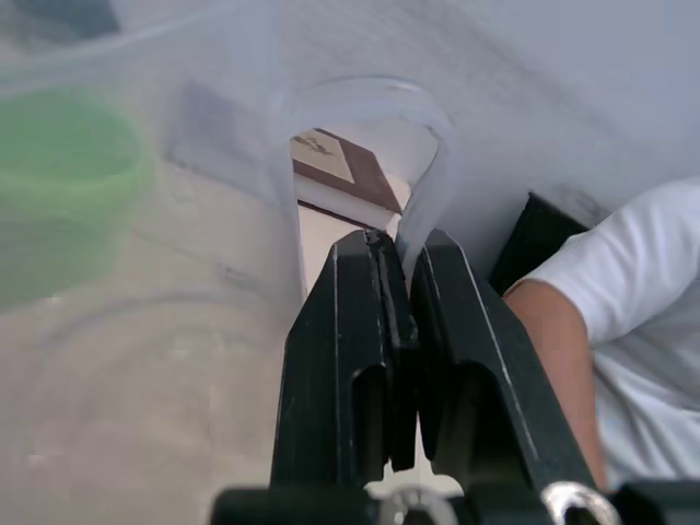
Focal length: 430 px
greater camera distance (the spot at pixel x=496, y=34, the spot at pixel x=349, y=242): the spot at pixel x=496, y=34
the spot at pixel x=445, y=300 depth from viewpoint: 2.5 inches
the spot at pixel x=662, y=398 camera depth: 20.1 inches
